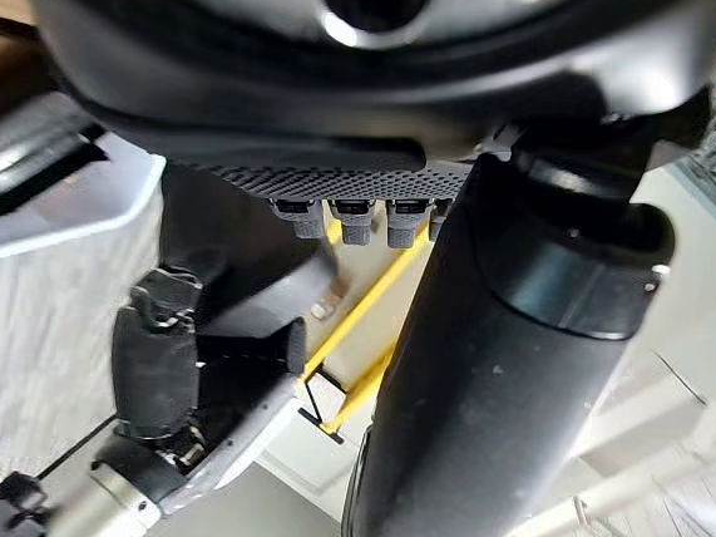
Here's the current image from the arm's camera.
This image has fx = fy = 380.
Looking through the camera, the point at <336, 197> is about 104mm away.
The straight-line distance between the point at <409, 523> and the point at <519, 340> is 59mm.
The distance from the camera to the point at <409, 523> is 90mm.
